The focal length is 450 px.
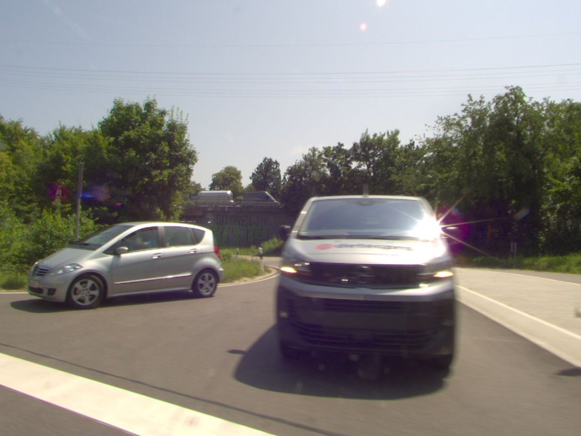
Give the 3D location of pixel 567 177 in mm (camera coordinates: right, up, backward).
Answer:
(22465, 3188, -37032)

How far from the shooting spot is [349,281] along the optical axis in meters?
4.39

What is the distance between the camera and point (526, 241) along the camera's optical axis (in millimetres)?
31494

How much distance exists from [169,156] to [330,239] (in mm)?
18788

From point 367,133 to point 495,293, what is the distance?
153 feet

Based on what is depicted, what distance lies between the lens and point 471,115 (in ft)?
104

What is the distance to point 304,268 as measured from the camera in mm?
4651

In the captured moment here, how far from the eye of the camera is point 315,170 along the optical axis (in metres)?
54.8

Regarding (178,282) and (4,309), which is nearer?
(4,309)

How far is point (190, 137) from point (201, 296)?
15.4 metres

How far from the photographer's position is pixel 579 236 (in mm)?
27780

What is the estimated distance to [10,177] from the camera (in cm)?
2216

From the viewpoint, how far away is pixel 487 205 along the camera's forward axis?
33710mm

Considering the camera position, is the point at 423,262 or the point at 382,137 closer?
the point at 423,262

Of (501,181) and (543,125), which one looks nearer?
(543,125)

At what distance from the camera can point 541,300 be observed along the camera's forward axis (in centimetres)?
901

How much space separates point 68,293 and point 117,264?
3.15 feet

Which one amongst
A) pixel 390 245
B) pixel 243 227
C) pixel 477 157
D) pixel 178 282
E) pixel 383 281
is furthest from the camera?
pixel 243 227

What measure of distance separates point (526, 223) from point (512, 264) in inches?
261

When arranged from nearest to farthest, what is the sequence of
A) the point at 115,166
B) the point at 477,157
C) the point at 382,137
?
the point at 115,166 → the point at 477,157 → the point at 382,137

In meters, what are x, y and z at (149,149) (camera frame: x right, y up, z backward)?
(-6.98, 3.25, -21.85)

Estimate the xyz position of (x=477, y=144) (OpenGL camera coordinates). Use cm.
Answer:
(1257, 474, -3043)

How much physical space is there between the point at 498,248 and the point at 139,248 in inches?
1166
